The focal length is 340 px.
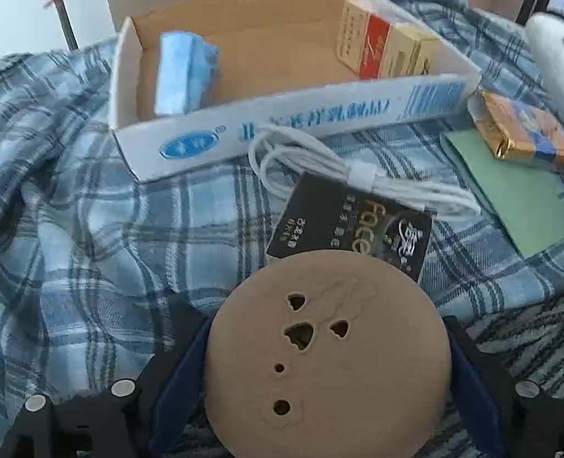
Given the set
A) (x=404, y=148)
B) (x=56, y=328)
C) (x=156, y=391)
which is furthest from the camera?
(x=404, y=148)

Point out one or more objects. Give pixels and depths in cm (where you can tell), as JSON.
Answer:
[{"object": "gold pack", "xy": [523, 127], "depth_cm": 17.7}, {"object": "green card", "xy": [518, 193], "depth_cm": 17.0}, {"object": "plaid shirt", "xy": [23, 243]}, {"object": "white cable", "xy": [304, 165]}, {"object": "blue mask pack", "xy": [185, 72], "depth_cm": 14.2}, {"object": "flat round tan sponge", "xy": [331, 369], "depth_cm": 9.1}]

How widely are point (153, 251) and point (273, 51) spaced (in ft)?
0.675

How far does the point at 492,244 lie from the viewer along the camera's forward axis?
155mm

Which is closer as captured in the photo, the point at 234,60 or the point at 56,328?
the point at 56,328

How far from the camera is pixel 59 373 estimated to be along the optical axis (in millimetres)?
124

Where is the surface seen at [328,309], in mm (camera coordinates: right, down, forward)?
(14, 25, 104)

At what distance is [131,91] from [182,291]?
156mm

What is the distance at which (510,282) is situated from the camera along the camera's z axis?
135mm

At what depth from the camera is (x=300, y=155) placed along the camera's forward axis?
162mm

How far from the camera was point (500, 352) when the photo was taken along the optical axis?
0.105 m

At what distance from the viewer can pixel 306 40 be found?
0.278m

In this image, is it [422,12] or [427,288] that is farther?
[422,12]

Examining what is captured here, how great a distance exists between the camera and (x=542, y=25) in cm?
7.1

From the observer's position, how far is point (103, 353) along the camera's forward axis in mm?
129

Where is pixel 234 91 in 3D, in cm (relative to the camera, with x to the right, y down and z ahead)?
(-3.7, -9.9, 23.1)

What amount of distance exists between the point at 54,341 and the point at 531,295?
0.773 feet

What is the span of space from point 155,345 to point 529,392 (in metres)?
0.131
